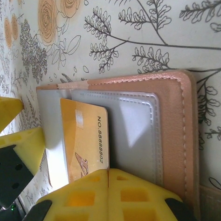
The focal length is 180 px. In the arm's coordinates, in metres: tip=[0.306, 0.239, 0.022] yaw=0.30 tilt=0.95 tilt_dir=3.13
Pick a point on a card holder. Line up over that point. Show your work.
Card holder: pixel (171, 136)
Spot straight below the gripper: (122, 171)
Error right in the picture ≈ 0.031 m
Error up in the picture ≈ 0.030 m
Picture right, in the arm's axes = (cos(yaw), sin(yaw)) = (cos(0.30), sin(0.30)) = (0.955, 0.296)
Picture up, in the arm's axes = (-sin(yaw), cos(yaw)) = (-0.296, 0.955)
Move = error right × picture right + error up × picture up = 0.031 × (0.955, 0.296) + 0.030 × (-0.296, 0.955) = (0.021, 0.038) m
Goal = tip + move = (0.306, 0.239) + (0.021, 0.038) = (0.327, 0.277) m
Length of the move = √(0.021² + 0.038²) = 0.043 m
Lined up to begin with (within 0.02 m)? 0.043 ≥ 0.02, so no
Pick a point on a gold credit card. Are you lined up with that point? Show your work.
Gold credit card: pixel (83, 136)
Spot straight below the gripper: (122, 171)
Error right in the picture ≈ -0.026 m
Error up in the picture ≈ 0.014 m
Picture right, in the arm's axes = (cos(yaw), sin(yaw)) = (cos(0.30), sin(0.30)) = (0.955, 0.296)
Picture up, in the arm's axes = (-sin(yaw), cos(yaw)) = (-0.296, 0.955)
Move = error right × picture right + error up × picture up = -0.026 × (0.955, 0.296) + 0.014 × (-0.296, 0.955) = (-0.029, 0.006) m
Goal = tip + move = (0.306, 0.239) + (-0.029, 0.006) = (0.277, 0.245) m
Length of the move = √((-0.029)² + 0.006²) = 0.030 m
Lined up (within 0.02 m)? 0.030 ≥ 0.02, so no
